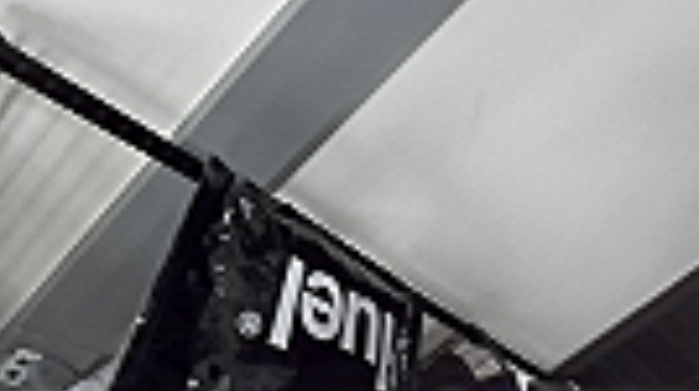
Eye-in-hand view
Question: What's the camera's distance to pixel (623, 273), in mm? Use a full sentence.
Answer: The photo places pixel (623, 273) at a depth of 898 mm.

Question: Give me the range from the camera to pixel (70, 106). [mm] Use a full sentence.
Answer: The distance between the lens and pixel (70, 106) is 359 mm.

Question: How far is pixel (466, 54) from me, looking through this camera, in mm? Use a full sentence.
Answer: The distance from the camera to pixel (466, 54) is 510 mm.

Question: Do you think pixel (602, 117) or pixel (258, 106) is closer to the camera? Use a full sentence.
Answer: From the camera's viewpoint, the closer of pixel (602, 117) and pixel (258, 106) is pixel (258, 106).

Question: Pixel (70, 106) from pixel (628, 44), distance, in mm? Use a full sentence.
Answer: The segment joining pixel (70, 106) and pixel (628, 44) has a length of 635 mm.

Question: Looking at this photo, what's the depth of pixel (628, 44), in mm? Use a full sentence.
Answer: From the viewpoint of this photo, pixel (628, 44) is 593 mm away.

